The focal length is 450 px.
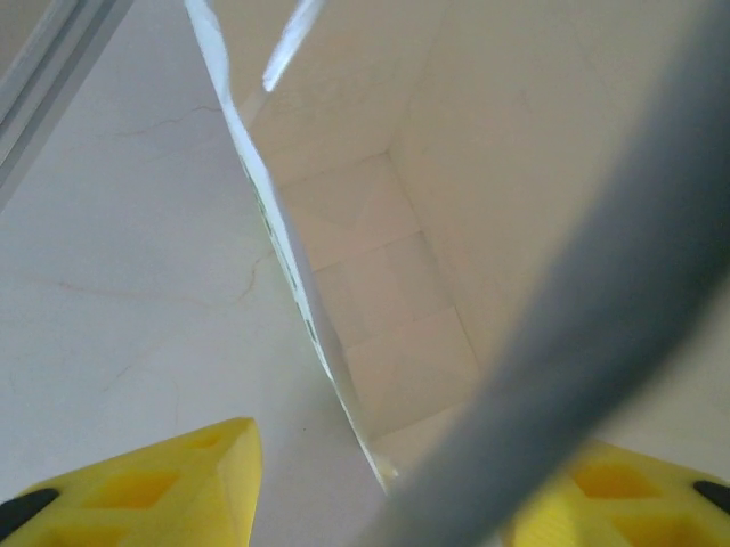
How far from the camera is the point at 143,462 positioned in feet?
0.238

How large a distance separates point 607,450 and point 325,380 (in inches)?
10.72

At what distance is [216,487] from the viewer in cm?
6.9

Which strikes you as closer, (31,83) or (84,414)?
(84,414)

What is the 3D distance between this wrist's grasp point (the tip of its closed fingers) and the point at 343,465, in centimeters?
25.6

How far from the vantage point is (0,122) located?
34.2 centimetres

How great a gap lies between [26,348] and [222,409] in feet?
0.462

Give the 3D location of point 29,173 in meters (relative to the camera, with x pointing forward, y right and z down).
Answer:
(0.326, -0.247, -0.073)

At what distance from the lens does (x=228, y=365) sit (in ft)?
1.065

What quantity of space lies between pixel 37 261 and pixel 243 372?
0.166m

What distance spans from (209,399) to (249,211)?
5.58 inches

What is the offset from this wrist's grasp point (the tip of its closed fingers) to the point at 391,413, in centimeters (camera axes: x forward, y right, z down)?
(24.3, 1.8, 7.0)

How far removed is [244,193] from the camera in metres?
0.346

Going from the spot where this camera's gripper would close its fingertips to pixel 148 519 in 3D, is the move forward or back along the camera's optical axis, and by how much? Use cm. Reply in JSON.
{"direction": "back", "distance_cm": 3.6}

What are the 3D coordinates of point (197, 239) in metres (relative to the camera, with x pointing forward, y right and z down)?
(0.335, -0.126, -0.025)

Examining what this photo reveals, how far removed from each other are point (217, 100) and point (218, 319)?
0.568 ft

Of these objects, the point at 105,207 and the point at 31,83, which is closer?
the point at 105,207

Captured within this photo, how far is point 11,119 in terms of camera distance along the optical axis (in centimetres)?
34.3

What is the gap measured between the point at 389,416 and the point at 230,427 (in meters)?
0.266

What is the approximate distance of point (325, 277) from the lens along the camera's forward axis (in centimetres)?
34.5

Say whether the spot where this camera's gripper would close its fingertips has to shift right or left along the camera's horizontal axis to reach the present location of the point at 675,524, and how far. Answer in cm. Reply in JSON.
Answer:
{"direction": "right", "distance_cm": 3.9}

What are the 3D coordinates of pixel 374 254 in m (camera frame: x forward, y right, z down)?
(0.353, 0.007, -0.014)

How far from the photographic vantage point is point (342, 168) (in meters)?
0.361

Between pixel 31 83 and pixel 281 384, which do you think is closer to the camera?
pixel 281 384

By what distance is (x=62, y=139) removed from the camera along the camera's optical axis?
33.3 cm
